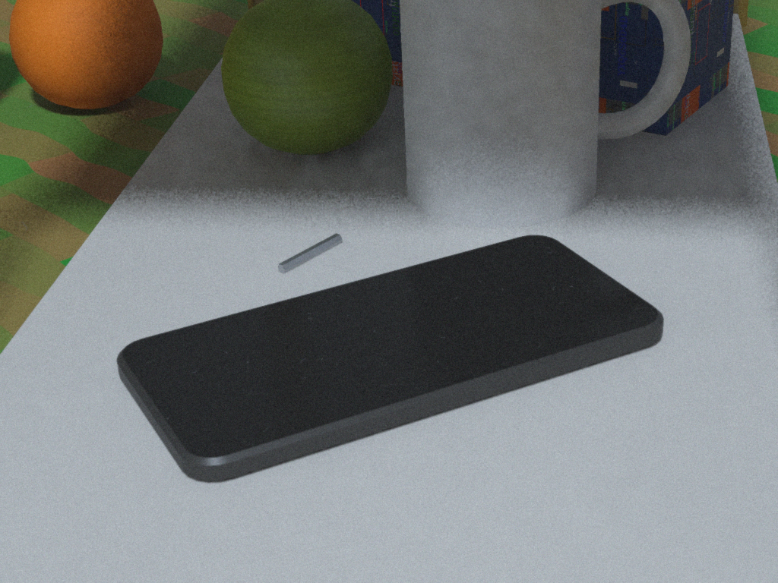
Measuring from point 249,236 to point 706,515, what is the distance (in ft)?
0.733

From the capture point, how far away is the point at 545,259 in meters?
0.486

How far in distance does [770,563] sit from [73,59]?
41.0 cm

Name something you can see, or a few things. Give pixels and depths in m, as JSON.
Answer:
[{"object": "phone", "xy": [378, 354], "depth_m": 0.435}]

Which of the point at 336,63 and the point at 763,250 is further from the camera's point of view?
the point at 336,63

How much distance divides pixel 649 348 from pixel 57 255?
229 mm

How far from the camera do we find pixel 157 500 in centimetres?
38.7

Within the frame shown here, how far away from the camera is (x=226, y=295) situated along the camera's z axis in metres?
0.490

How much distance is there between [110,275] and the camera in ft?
1.665

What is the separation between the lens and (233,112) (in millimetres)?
586

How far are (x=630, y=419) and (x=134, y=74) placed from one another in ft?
1.109

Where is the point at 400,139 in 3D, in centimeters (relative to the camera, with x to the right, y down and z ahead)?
(0.5, -6.5, 61.0)

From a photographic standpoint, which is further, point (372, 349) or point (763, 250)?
point (763, 250)

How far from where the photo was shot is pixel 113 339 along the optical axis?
46.7cm

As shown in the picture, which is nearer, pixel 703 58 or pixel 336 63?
pixel 336 63

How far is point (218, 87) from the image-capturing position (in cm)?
67.7

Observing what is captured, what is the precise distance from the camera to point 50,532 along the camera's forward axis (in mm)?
377

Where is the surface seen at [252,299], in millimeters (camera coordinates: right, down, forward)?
(-46, 3, 487)
